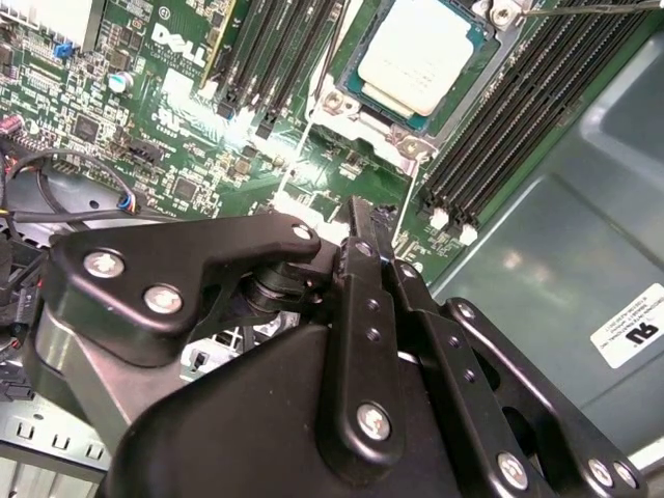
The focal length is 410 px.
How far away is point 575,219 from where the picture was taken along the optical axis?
0.186 m

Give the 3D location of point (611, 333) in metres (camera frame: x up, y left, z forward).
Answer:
(-0.031, -0.101, 0.147)

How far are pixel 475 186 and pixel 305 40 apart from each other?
11.7 centimetres

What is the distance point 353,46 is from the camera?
191mm

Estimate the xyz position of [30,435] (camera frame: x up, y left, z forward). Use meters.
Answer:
(-0.105, 0.167, 0.226)

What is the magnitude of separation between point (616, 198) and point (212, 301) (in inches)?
6.63

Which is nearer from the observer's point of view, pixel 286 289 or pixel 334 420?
pixel 334 420

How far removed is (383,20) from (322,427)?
0.580 ft

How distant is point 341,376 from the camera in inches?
2.71

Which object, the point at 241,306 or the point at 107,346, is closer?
the point at 107,346

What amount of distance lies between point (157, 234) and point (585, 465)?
3.81 inches

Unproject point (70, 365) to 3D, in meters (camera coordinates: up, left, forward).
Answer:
(-0.020, 0.044, 0.068)

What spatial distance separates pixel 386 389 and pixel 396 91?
16.2cm

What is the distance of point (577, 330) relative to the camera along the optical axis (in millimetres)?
160

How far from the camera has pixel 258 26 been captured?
0.187 m

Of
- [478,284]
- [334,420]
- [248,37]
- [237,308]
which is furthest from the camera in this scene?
[478,284]

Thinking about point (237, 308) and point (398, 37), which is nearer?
point (237, 308)

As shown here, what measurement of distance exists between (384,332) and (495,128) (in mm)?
165

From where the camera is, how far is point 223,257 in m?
0.088

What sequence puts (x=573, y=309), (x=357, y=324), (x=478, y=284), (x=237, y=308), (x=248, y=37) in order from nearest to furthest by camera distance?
(x=357, y=324)
(x=237, y=308)
(x=573, y=309)
(x=248, y=37)
(x=478, y=284)

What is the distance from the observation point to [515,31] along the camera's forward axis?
0.188 metres

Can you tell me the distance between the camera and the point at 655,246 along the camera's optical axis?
0.146 metres

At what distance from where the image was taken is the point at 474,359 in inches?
3.61
